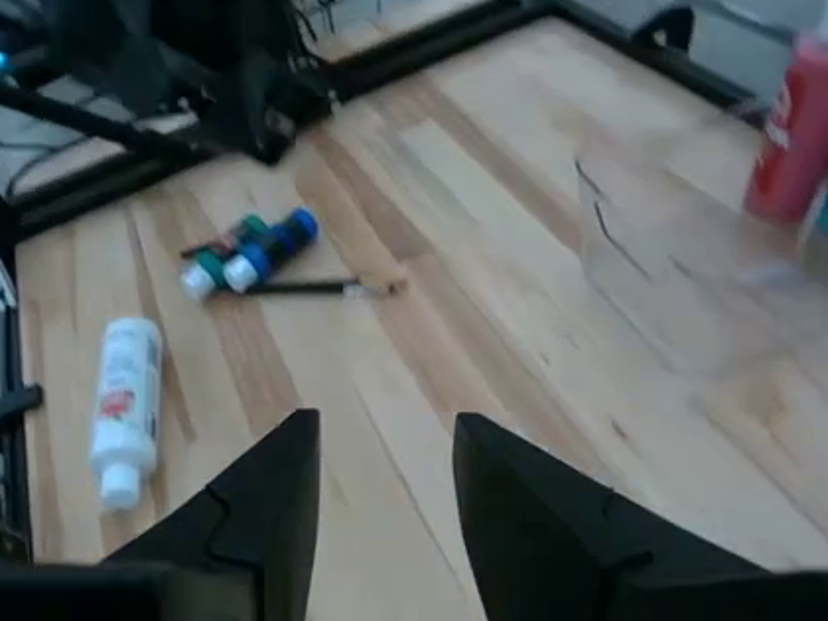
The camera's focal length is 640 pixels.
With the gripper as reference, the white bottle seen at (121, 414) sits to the left.
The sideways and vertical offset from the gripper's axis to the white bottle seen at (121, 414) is 16.7 centimeters left and 17.5 centimeters down.
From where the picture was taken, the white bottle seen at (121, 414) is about 48.3 centimeters away.
